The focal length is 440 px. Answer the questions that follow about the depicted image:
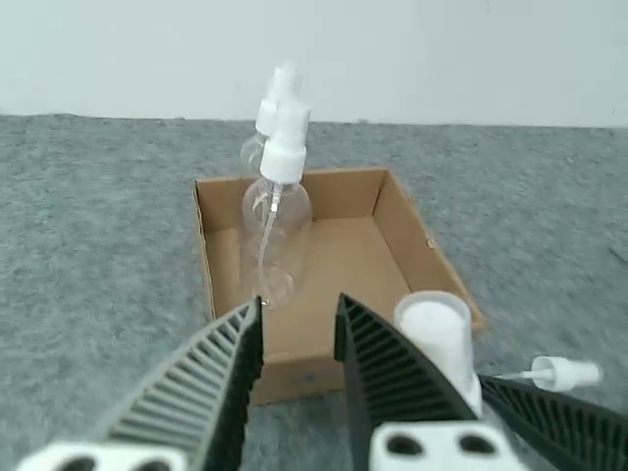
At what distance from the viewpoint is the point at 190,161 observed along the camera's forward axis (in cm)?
44.5

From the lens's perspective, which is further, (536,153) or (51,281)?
(536,153)

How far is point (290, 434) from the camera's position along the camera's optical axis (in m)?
0.275

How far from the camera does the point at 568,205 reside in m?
0.490

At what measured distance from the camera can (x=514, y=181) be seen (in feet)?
1.668

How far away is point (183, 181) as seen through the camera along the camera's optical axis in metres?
0.424

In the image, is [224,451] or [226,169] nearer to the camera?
[224,451]

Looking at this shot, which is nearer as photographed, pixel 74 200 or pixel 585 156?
pixel 74 200

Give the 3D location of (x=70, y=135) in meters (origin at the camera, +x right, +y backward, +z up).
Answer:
(-0.245, -0.449, 0.104)

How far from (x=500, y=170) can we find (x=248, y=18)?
32.9 centimetres

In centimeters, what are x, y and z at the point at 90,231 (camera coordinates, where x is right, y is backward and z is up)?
(-18.6, -37.2, 0.7)

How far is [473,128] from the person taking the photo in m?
0.567

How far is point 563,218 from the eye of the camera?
47.6 cm

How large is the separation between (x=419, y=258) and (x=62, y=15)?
0.416 meters

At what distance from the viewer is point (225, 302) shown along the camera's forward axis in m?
0.344

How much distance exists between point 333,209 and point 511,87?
1.065ft

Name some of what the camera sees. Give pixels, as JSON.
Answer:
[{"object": "capped bottle", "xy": [276, 236]}]

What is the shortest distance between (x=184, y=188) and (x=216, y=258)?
0.285 feet
